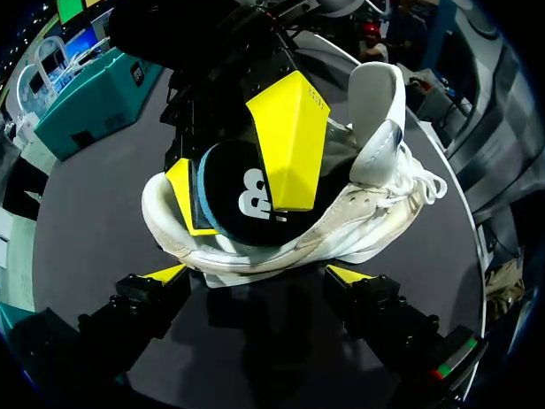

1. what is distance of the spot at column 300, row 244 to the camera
4 inches
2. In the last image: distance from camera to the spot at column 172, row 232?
3 inches
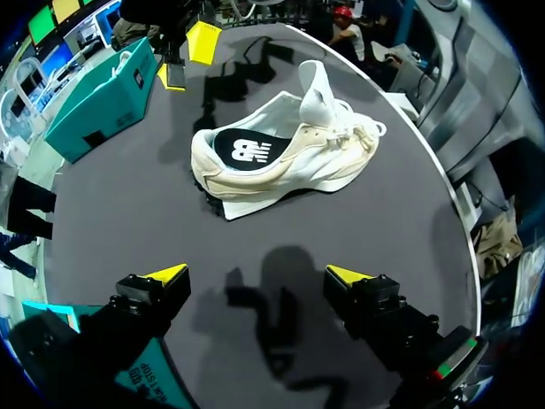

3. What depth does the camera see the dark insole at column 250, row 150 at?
8 inches
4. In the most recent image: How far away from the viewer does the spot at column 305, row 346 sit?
8 inches
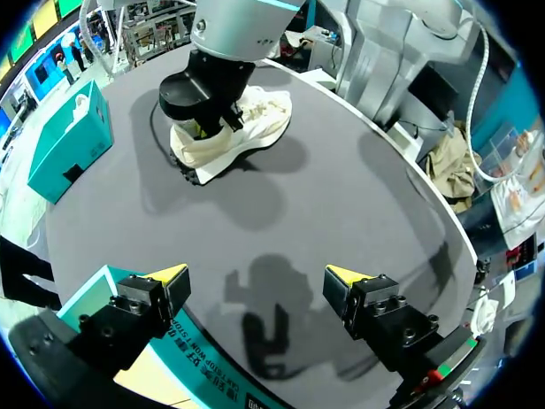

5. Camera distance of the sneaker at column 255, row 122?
13 inches
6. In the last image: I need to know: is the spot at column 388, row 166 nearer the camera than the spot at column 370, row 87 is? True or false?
true
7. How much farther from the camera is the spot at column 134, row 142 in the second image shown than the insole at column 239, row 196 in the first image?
9 inches
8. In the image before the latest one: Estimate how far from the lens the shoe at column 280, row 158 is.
7 inches
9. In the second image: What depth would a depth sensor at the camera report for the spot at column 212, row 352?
7 inches
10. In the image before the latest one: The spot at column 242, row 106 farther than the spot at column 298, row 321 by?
5 inches
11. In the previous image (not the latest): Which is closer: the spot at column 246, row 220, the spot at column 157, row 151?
the spot at column 246, row 220
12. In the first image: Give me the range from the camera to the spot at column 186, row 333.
6 inches
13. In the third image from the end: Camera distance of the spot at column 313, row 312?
6 inches
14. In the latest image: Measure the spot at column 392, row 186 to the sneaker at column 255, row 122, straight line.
13 inches
